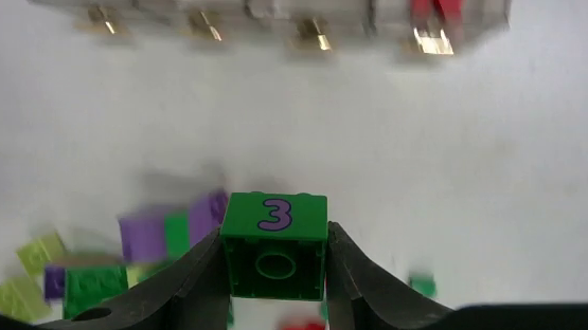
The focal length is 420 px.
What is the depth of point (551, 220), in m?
0.308
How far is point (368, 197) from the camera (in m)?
0.331
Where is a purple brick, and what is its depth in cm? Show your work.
Pixel: (54, 273)
Opposite edges: (54, 266), (54, 299)
Size in pixels = 299 − 266 = 33 px
Real size ≈ 2.9 cm
Depth = focal length × real size / size in pixels = 420 × 2.9 / 33 = 36.9 cm
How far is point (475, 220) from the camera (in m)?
0.318
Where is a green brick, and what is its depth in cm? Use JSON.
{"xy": [273, 234], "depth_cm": 12.1}
